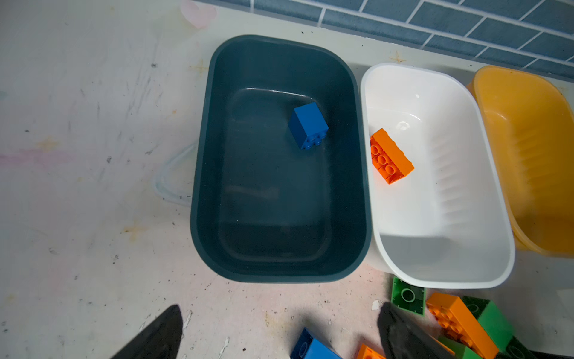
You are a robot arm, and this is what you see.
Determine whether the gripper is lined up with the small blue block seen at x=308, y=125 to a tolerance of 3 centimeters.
No
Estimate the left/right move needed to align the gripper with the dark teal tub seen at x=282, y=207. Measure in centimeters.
Right by 0.6 centimeters
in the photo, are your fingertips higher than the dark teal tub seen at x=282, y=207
No
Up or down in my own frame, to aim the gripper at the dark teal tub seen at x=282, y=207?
Down
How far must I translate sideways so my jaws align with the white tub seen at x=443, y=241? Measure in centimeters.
Right by 22.2 centimeters
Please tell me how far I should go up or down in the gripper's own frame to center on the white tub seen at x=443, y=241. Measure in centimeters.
Down by 8.4 centimeters
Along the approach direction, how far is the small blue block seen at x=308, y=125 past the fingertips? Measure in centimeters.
Approximately 19.5 centimeters
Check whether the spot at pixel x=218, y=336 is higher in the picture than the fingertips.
No
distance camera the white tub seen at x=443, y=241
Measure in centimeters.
Approximately 26.9 centimeters
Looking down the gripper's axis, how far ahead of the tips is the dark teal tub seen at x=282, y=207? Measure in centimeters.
Approximately 15.3 centimeters
